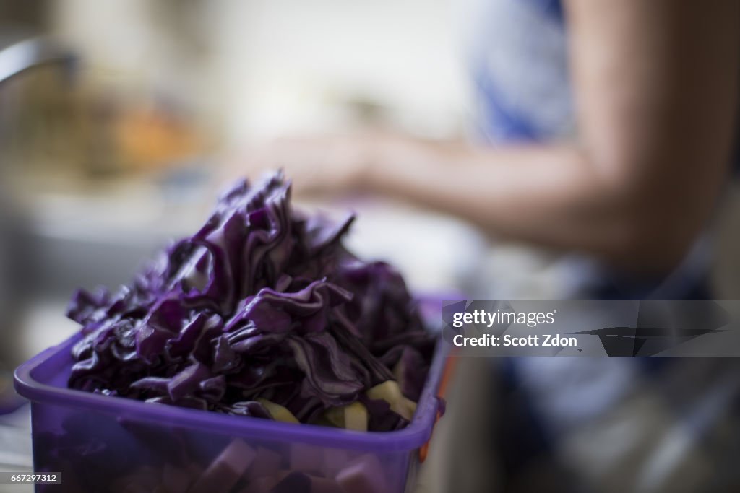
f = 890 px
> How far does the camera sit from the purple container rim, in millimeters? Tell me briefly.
I'd estimate 356 millimeters.
